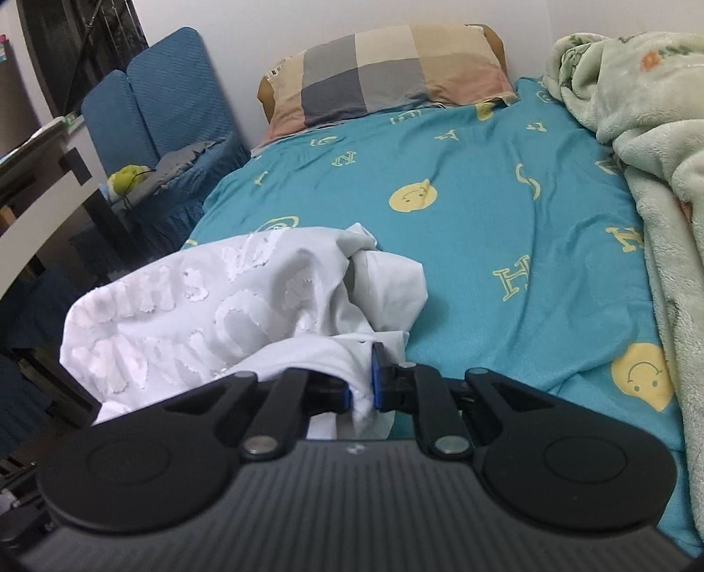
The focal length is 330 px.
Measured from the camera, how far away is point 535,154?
0.460m

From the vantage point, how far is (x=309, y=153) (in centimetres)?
65.9

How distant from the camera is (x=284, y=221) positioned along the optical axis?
48.2 cm

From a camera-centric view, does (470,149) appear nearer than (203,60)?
Yes

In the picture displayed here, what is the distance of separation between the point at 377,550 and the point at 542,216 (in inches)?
16.23

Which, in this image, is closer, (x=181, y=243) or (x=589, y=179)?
(x=589, y=179)

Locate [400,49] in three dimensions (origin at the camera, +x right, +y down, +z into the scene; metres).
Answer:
(0.122, -0.640, 0.776)

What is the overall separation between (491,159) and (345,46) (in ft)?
2.160

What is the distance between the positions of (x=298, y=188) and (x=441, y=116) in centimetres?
34.5

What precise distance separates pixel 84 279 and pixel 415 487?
1.693 m

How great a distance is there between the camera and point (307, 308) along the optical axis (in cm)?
19.9

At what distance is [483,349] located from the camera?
0.238 metres

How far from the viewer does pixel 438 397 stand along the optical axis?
0.251 ft

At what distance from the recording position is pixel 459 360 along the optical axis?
0.781 ft

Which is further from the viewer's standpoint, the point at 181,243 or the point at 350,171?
the point at 181,243

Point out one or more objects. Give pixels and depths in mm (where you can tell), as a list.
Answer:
- checked pillow (387,75): 769 mm
- pale green fleece blanket (660,154)

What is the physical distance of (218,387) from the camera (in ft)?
0.261

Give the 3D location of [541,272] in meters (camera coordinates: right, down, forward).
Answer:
(0.184, -0.001, 0.291)
